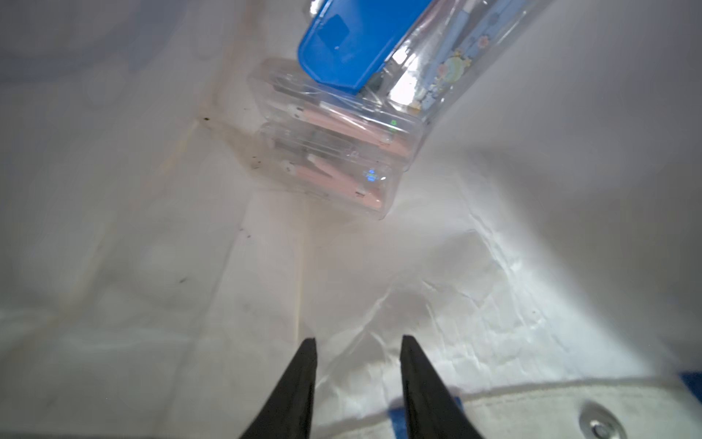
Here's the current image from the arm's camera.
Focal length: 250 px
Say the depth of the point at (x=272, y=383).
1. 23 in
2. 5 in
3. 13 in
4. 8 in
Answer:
4. 8 in
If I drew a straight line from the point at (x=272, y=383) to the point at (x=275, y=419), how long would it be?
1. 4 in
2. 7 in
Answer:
2. 7 in
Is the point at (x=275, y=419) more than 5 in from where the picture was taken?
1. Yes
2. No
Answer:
2. No
